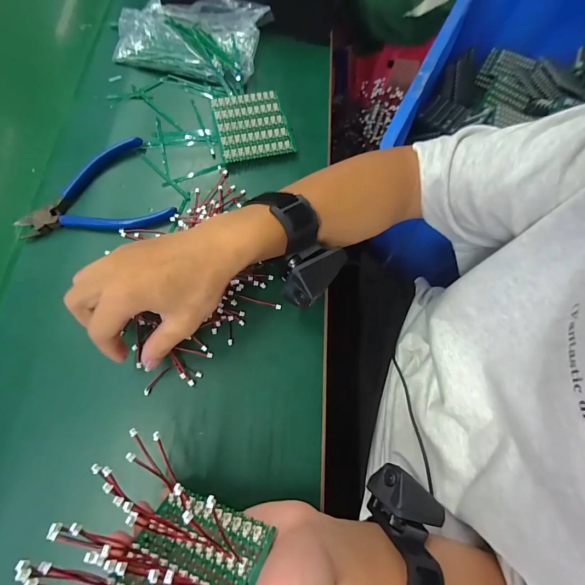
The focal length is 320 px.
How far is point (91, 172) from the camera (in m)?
0.320
